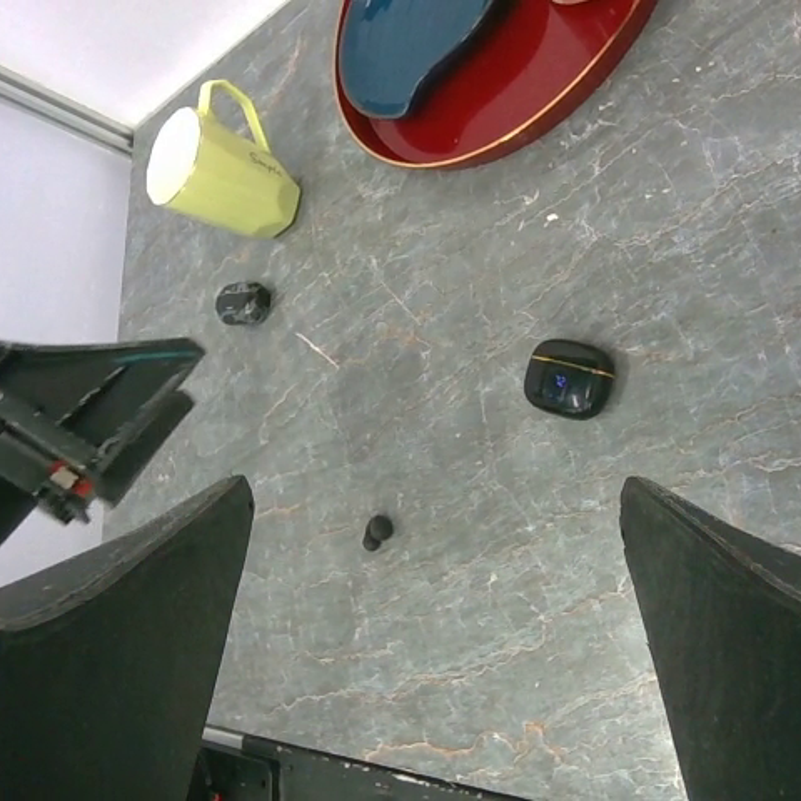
1. 20 cm wide hole, the yellow mug pass or not
A) No
B) Yes
B) Yes
2. What would you say the width of the black oval charging case is?
A) 2.9 cm
B) 5.1 cm
B) 5.1 cm
3. How far off is the red tray from whoever took this picture?
A) 21.6 cm
B) 44.2 cm
C) 90.6 cm
D) 10.5 cm
B) 44.2 cm
